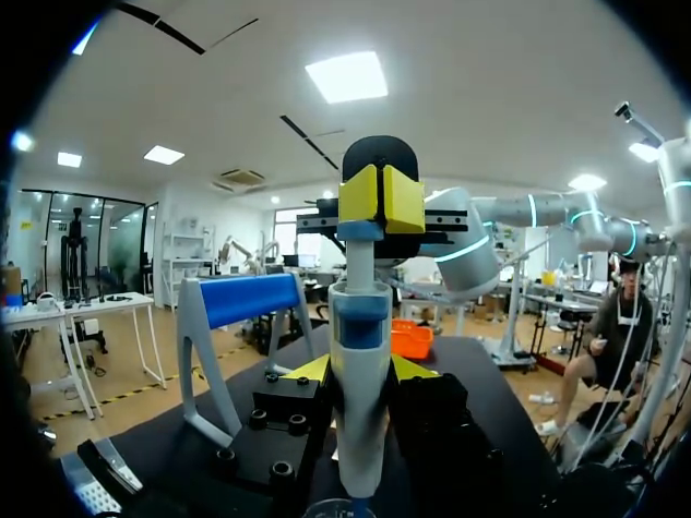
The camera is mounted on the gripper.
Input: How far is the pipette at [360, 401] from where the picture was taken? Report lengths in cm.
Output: 9.0 centimeters
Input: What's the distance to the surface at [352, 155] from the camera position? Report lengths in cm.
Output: 19.2 centimeters
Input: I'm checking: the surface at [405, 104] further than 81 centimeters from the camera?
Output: Yep
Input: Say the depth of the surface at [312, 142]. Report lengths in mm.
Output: 2859 millimeters
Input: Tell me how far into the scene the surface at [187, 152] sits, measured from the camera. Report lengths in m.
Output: 2.642 meters
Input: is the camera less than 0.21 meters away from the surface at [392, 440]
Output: Nope
